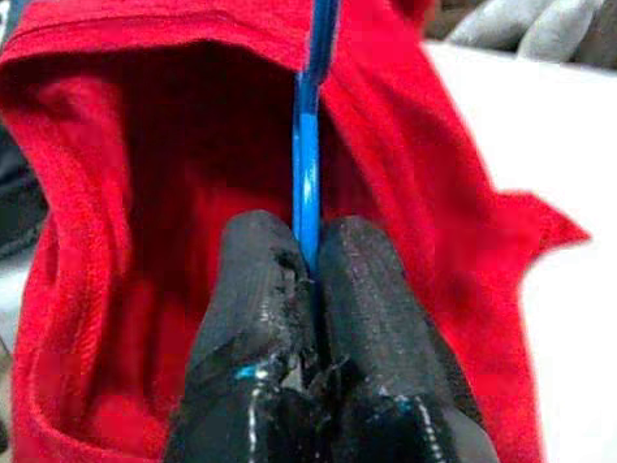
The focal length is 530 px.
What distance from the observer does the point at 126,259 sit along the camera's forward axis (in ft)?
0.476

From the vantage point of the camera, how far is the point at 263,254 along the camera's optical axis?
7.2cm

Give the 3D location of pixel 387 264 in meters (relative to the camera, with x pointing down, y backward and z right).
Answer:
(0.005, -0.077, 0.011)

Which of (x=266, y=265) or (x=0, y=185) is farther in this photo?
(x=0, y=185)

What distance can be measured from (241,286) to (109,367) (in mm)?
95

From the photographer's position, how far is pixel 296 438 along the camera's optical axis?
5.6cm

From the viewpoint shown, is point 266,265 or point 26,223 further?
point 26,223

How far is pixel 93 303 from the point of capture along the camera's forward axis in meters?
0.135

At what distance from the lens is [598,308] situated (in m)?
0.334

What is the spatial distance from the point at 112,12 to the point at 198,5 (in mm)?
24

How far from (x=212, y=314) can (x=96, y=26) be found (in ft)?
0.327

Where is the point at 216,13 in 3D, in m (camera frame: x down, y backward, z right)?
(-0.054, -0.126, -0.023)

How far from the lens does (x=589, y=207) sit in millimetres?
428

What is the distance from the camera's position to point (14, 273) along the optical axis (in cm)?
37.0

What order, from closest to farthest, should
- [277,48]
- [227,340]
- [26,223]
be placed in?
[227,340] → [277,48] → [26,223]

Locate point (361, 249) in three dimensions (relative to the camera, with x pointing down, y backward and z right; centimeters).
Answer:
(0.3, -8.0, 0.8)

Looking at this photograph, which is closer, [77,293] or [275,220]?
[275,220]

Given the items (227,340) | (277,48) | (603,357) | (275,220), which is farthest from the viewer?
(603,357)

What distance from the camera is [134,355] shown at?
153mm

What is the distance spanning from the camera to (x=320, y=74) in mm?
98

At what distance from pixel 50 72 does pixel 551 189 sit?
414 millimetres

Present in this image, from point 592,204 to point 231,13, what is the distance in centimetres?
39.0
